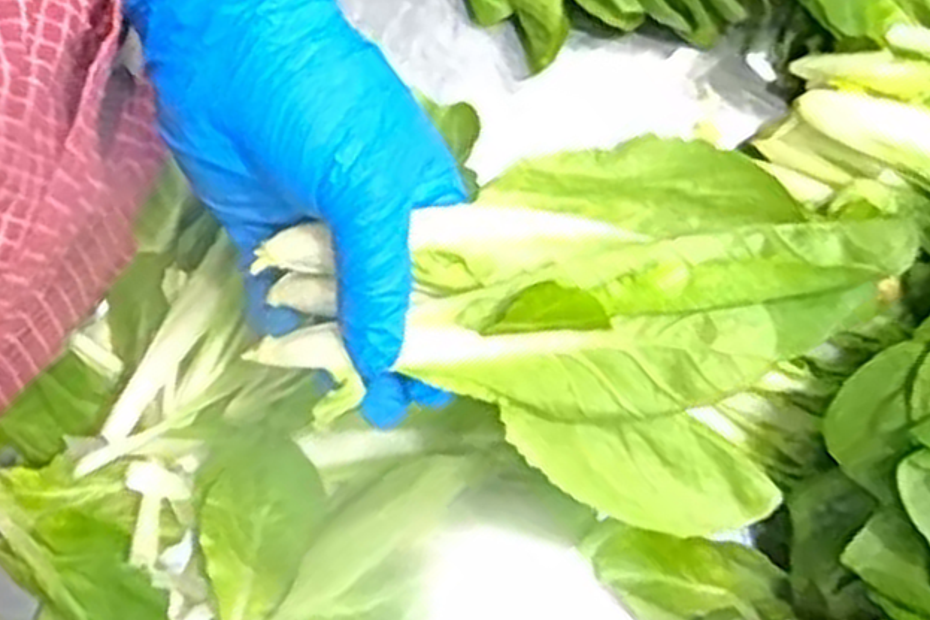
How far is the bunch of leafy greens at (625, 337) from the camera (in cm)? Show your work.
Opposite edges: (413, 302), (778, 501)
True size ≈ 13.1 cm
Size in pixels = √((778 − 413)² + (501 − 302)²) = 416 px
Focal length ≈ 1200 px
Distance = focal length × true size / size in pixels = 1200 × 13.1 / 416 = 37.8 cm
